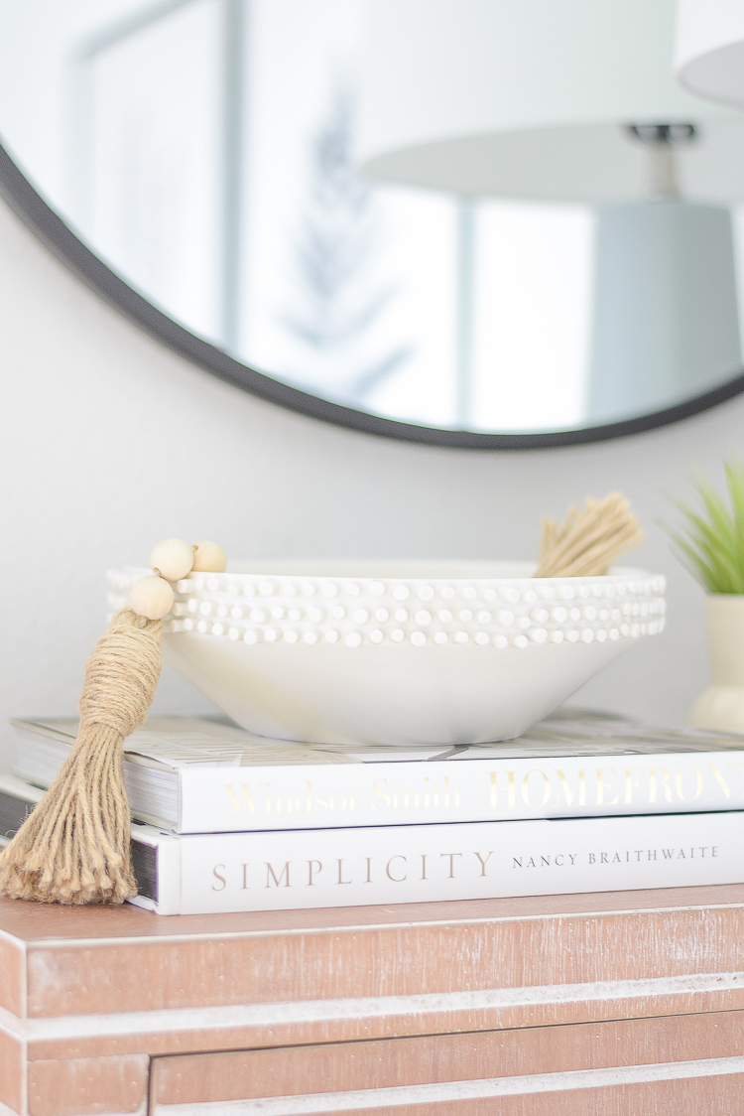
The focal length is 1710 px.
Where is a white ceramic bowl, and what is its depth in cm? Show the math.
Pixel: (400, 645)
Edge pixels: (114, 605), (663, 623)
Size in pixels = √((663 - 114)² + (623 - 605)²) = 549 px
Actual size ≈ 23.8 cm
Depth = focal length × actual size / size in pixels = 1710 × 23.8 / 549 = 74.1 cm
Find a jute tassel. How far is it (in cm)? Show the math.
Pixel: (588, 538)
Edge pixels: (535, 575), (634, 515)
Size in pixels = √((634 - 535)² + (575 - 515)²) = 116 px
Actual size ≈ 5.6 cm
Depth = focal length × actual size / size in pixels = 1710 × 5.6 / 116 = 82.6 cm
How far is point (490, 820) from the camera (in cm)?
70.9
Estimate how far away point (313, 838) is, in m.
0.689
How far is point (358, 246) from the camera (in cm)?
95.9
